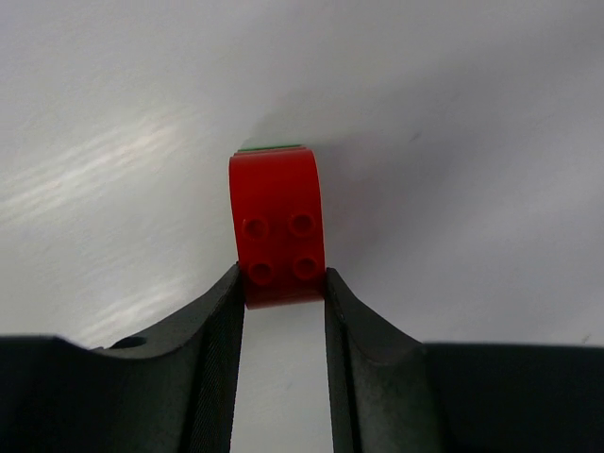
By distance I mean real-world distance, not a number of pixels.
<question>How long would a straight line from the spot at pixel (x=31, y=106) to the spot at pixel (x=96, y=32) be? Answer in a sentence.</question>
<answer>Going straight from the spot at pixel (x=31, y=106) to the spot at pixel (x=96, y=32) covers 47 millimetres.</answer>
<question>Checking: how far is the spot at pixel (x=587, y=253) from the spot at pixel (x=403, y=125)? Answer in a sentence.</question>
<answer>As the crow flies, the spot at pixel (x=587, y=253) to the spot at pixel (x=403, y=125) is 134 millimetres.</answer>
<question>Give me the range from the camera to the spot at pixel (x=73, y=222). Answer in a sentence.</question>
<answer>The spot at pixel (x=73, y=222) has a depth from the camera of 187 millimetres.</answer>
